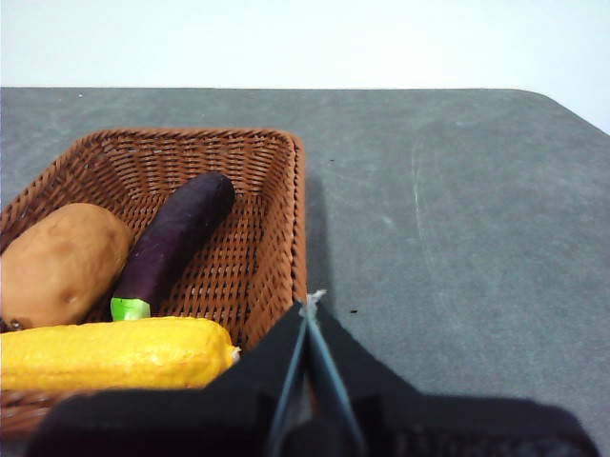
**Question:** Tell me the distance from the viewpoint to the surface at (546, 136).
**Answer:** 55.5cm

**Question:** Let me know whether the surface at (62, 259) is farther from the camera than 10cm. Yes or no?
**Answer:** Yes

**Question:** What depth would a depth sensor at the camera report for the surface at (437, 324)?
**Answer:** 28.4cm

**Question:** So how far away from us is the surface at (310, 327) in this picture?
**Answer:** 11.1cm

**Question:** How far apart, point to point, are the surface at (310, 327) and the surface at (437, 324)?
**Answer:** 19.6cm

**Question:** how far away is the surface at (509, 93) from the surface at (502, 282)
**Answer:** 50.5cm

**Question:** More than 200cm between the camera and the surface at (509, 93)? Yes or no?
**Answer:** No

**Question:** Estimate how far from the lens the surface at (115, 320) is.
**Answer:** 24.5cm

